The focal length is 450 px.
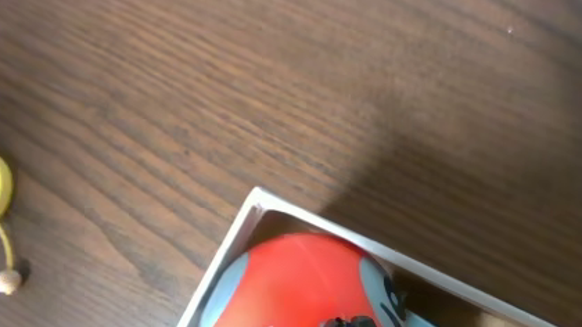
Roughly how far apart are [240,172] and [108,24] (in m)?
0.121

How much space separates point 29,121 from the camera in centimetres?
27.2

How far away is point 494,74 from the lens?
0.228m

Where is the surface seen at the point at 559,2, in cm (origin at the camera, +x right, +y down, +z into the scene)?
(14.5, -8.7, 23.0)

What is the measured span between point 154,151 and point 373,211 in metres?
0.122

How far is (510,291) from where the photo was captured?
0.201 meters

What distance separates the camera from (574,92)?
217 millimetres

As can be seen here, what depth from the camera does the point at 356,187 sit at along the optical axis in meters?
0.227

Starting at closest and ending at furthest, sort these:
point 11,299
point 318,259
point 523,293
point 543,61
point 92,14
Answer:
1. point 318,259
2. point 523,293
3. point 543,61
4. point 11,299
5. point 92,14

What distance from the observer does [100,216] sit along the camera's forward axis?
0.820 ft

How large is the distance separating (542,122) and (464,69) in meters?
0.048

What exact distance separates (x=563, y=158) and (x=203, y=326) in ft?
0.622

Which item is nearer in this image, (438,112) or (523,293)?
(523,293)

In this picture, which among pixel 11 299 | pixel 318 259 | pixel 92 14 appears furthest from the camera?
pixel 92 14

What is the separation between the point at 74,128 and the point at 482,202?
0.735 ft

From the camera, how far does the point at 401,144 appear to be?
0.228 metres

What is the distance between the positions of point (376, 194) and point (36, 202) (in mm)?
183

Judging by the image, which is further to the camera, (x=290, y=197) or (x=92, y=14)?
(x=92, y=14)

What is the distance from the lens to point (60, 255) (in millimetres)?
249

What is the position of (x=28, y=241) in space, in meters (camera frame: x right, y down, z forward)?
(-0.138, 0.042, 0.255)

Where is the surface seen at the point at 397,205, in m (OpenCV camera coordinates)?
(0.054, 0.021, 0.221)

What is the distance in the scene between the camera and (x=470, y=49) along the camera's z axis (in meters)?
0.233

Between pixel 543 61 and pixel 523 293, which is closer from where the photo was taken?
pixel 523 293
